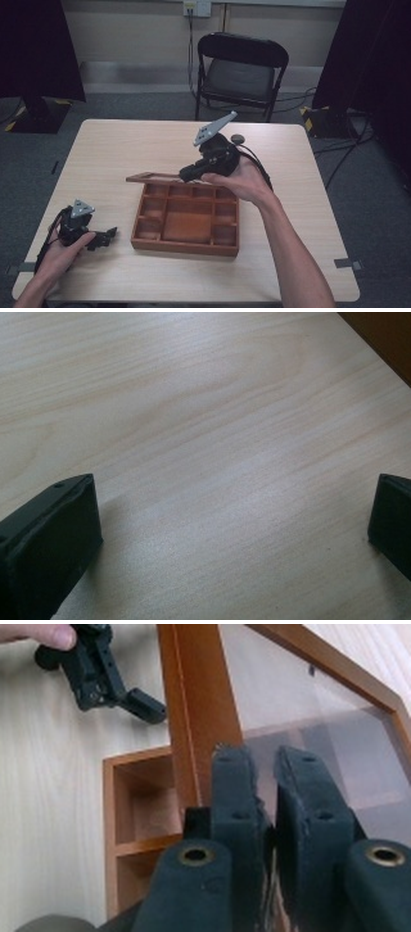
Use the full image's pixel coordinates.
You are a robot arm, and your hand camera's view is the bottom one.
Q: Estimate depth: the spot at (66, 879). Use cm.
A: ~32 cm
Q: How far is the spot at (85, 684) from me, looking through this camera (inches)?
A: ~13 in
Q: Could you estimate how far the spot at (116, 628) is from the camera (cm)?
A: ~43 cm
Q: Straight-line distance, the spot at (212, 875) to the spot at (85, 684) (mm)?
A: ~285 mm
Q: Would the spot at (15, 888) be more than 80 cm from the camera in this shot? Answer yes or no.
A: no
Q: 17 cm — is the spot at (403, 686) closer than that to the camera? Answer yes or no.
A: no
